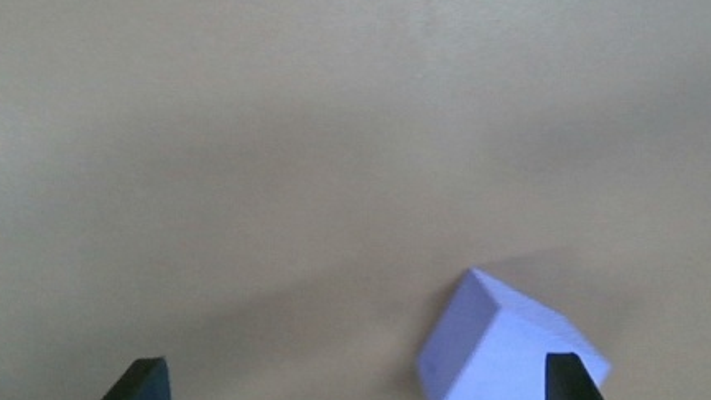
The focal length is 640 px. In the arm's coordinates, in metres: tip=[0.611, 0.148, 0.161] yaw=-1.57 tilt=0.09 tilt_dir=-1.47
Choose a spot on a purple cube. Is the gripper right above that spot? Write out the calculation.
Purple cube: pixel (511, 371)
Where the gripper would land: (346, 217)
Error right in the picture ≈ 0.070 m
Error up in the picture ≈ -0.058 m
Picture right, in the arm's axes = (cos(yaw), sin(yaw)) = (cos(-1.57), sin(-1.57)) = (0.001, -1.000)
Picture up, in the arm's axes = (-sin(yaw), cos(yaw)) = (1.000, 0.001)
Move = error right × picture right + error up × picture up = 0.070 × (0.001, -1.000) + (-0.058) × (1.000, 0.001) = (-0.058, -0.070) m
Target = tip + move = (0.611, 0.148) + (-0.058, -0.070) = (0.553, 0.078) m
Length of the move = √((-0.058)² + (-0.070)²) = 0.091 m
Lined up (within 0.02 m)? 0.091 ≥ 0.02, so no
